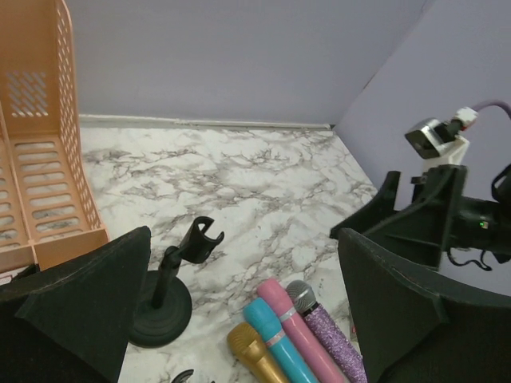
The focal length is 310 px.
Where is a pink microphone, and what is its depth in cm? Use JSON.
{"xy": [270, 290], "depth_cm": 52.5}
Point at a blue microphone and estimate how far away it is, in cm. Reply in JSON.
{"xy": [258, 313], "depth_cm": 49.1}
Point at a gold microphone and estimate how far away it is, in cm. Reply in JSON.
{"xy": [247, 346], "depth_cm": 44.9}
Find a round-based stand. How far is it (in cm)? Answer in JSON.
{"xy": [156, 326], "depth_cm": 43.9}
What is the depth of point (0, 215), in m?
0.449
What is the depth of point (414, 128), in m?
0.359
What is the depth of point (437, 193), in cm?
28.9
